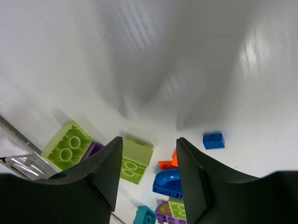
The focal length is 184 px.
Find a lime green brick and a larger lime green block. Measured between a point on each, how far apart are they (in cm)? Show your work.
Lime green brick: at (135, 160), depth ≈ 17.1 cm
Larger lime green block: at (67, 146), depth ≈ 18.6 cm
Difference in the image plane ≈ 7.1 cm
Depth difference = 18.6 − 17.1 = 1.5 cm
Straight-line distance = √(difference in the image plane² + depth difference²) = √(7.1² + 1.5²) = 7.3 cm
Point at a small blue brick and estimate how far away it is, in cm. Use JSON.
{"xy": [213, 140], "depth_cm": 14.8}
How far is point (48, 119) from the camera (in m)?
0.203
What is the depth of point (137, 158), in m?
0.173
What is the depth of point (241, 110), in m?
0.128
